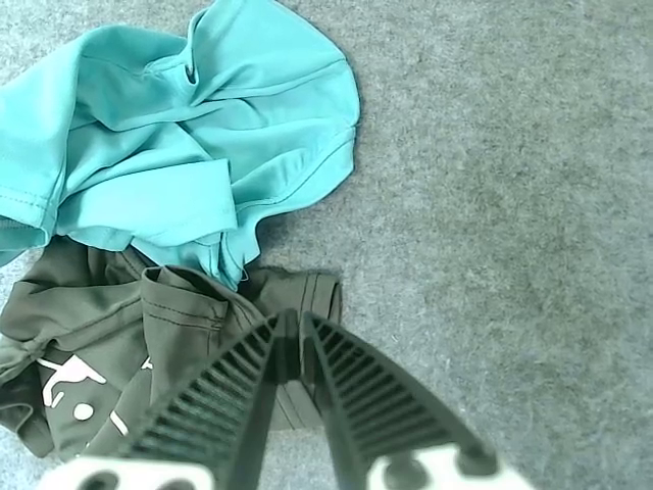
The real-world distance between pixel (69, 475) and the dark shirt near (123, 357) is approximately 0.209 meters.
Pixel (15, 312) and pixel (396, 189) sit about 0.240 meters from each other.
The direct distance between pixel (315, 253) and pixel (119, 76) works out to 0.169 meters.
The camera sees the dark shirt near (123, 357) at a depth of 0.264 meters.
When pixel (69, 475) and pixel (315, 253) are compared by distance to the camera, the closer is pixel (69, 475).
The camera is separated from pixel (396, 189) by 0.309 meters.
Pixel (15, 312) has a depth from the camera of 0.260 meters.
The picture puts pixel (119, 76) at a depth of 0.295 meters.
